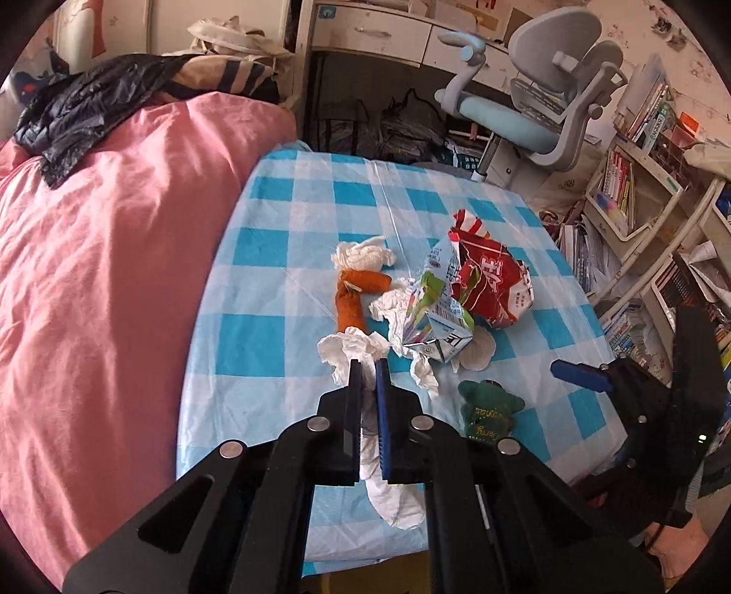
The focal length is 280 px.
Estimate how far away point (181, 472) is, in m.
0.136
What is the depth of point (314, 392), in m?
0.197
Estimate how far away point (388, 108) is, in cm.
125.7
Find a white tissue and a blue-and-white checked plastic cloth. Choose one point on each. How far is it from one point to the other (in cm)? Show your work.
White tissue: pixel (369, 254), depth ≈ 27.5 cm
Blue-and-white checked plastic cloth: pixel (257, 376), depth ≈ 19.5 cm
Gap in the image plane ≈ 13.2 cm
Depth gap = 27.5 - 19.5 = 8.0 cm
Straight-line distance = sqrt(gap in the image plane^2 + depth gap^2) = sqrt(13.2^2 + 8.0^2) = 15.4 cm
